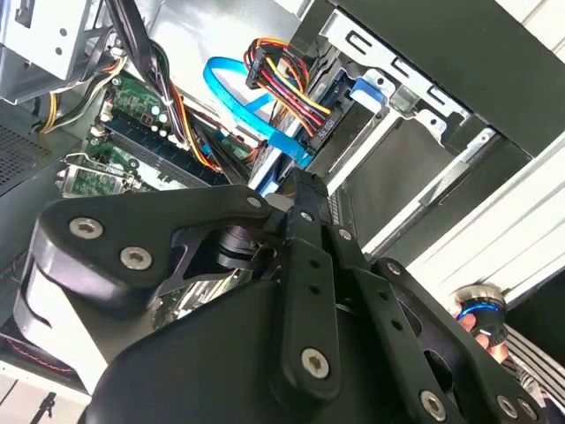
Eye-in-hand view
### From where this photo was taken, how far away is pixel <23, 364>?
31.9 cm

### What depth would a depth sensor at the camera report for pixel <17, 128>?
33.4 cm

### What is the distance between pixel <101, 236> and pixel <416, 174>, measured point to point?
21.8 cm

### Pixel <416, 174> vs pixel <46, 121>: is the first one farther from the camera?
no

